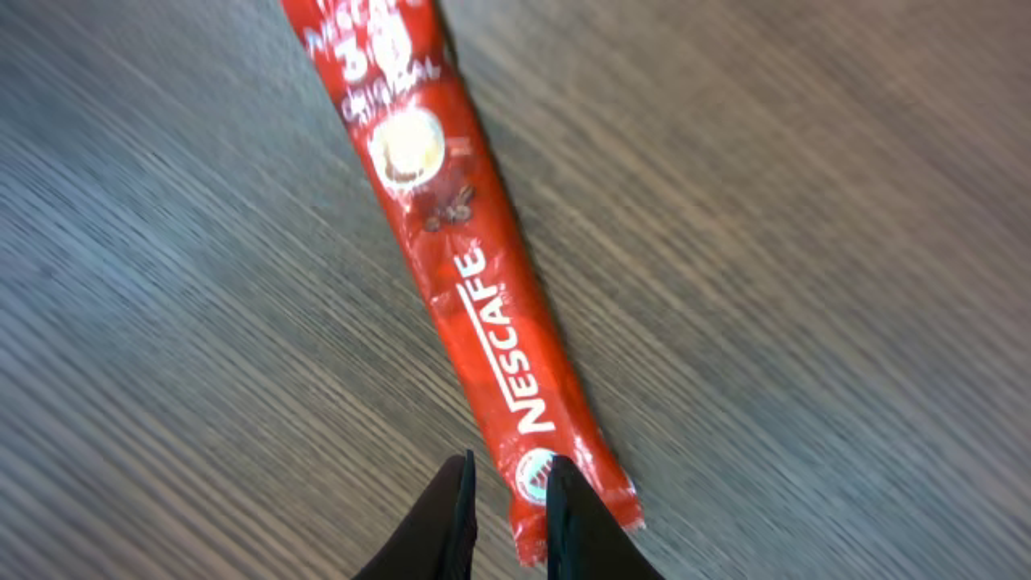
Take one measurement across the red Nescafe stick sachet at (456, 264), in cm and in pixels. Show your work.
Physical size ≈ 2.6 cm
Edges: (417, 282), (519, 238)
Size in the image = sqrt((519 - 417)^2 + (282 - 238)^2) = 111 px
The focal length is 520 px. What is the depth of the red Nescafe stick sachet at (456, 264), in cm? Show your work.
Depth = focal length * physical size / size in the image = 520 * 2.6 / 111 = 12.2 cm
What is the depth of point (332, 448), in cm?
14.5
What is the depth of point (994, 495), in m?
0.125
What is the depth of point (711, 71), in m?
0.117
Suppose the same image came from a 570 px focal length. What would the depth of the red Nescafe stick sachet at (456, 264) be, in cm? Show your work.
Depth = focal length * physical size / size in the image = 570 * 2.6 / 111 = 13.4 cm
